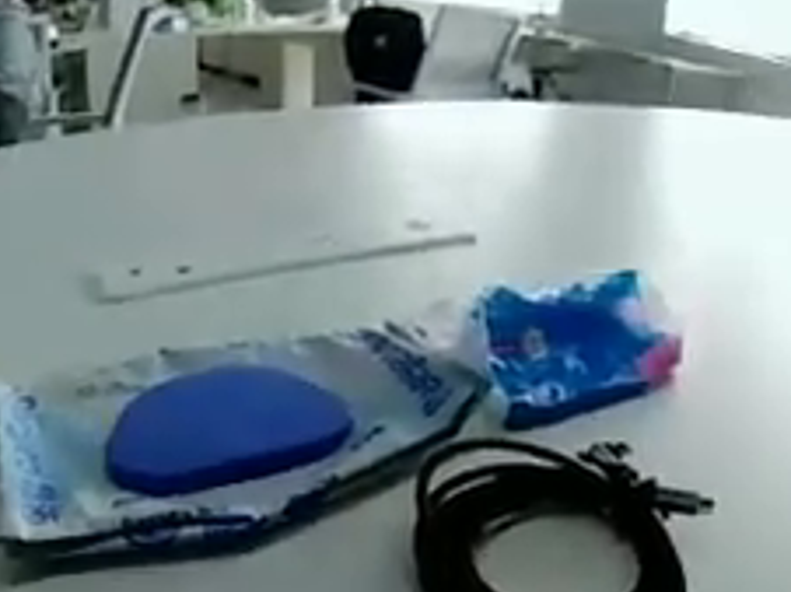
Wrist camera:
Q1. If the blue snack pack located at (586, 345) is tapped gently on its left side as the camera sees it, so it shifts a bit, are the blue oval sponge located at (222, 425) and the blue snack pack located at (586, 345) further apart or closer together afterwards?
A1. further apart

Q2. If the image is rotated 180 degrees, which side of the blue snack pack located at (586, 345) does the blue oval sponge located at (222, 425) end up on: left or right?
A2. right

